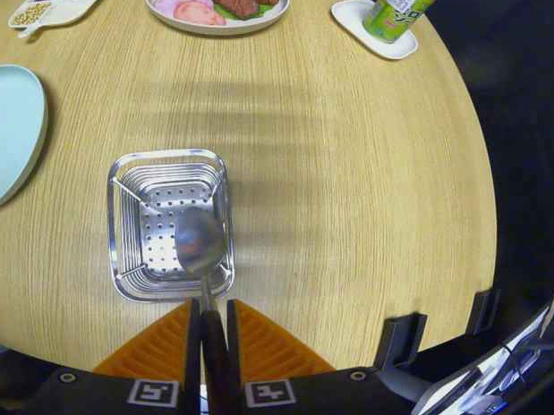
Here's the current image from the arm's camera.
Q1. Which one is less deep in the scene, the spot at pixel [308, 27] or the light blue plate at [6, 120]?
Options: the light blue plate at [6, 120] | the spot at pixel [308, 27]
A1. the light blue plate at [6, 120]

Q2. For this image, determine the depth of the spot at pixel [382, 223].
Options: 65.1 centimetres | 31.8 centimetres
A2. 31.8 centimetres

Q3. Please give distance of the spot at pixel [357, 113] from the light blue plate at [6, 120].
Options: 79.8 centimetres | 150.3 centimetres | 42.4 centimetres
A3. 42.4 centimetres

